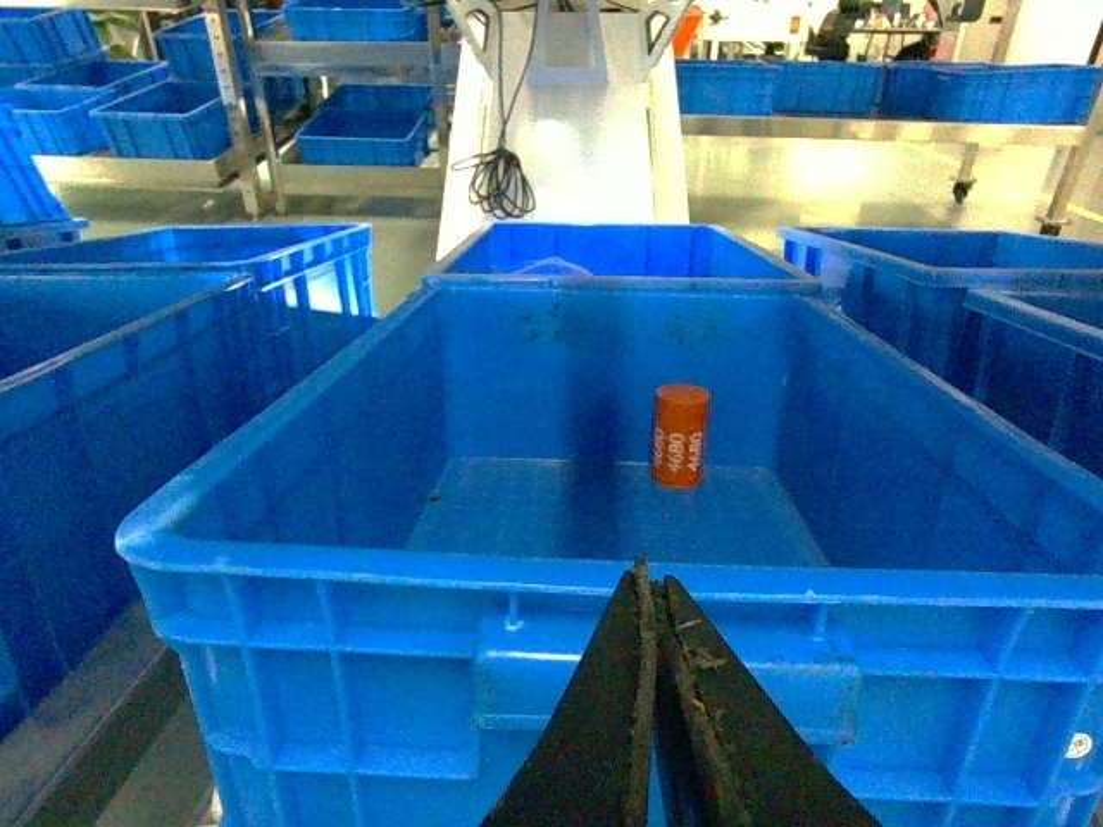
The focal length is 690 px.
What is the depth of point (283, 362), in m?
0.73
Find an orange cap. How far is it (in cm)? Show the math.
Location: (679, 404)
Opposite edges: (677, 486), (683, 385)
Size in the image = sqrt((683 - 677)^2 + (486 - 385)^2) = 101 px
Actual size: about 8.5 cm
Distance = focal length * actual size / size in the image = 690 * 8.5 / 101 = 58.1 cm
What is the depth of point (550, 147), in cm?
130.6
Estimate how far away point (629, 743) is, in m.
0.06
